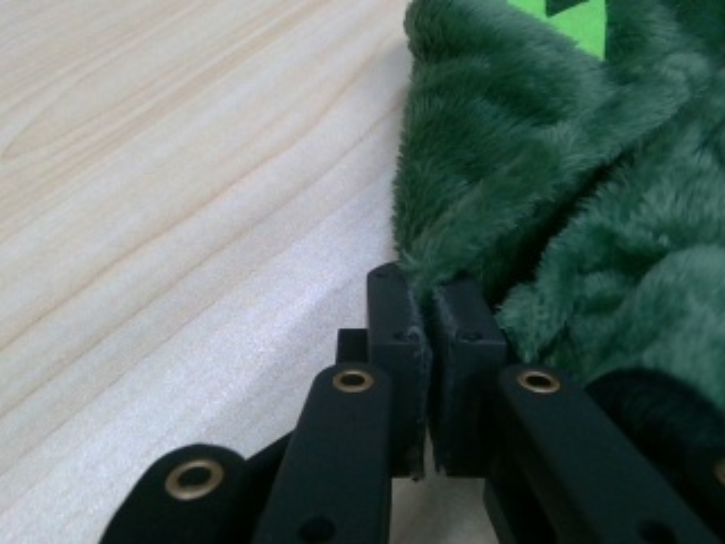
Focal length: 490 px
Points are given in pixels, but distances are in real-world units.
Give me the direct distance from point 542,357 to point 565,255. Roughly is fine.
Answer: About 2cm
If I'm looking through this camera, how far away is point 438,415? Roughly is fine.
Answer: About 8cm
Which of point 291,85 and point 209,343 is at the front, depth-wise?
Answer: Point 209,343
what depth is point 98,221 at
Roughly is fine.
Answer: About 13cm
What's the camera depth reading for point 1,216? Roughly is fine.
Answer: About 13cm
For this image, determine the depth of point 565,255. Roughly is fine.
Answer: About 9cm
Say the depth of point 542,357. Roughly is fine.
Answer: About 9cm
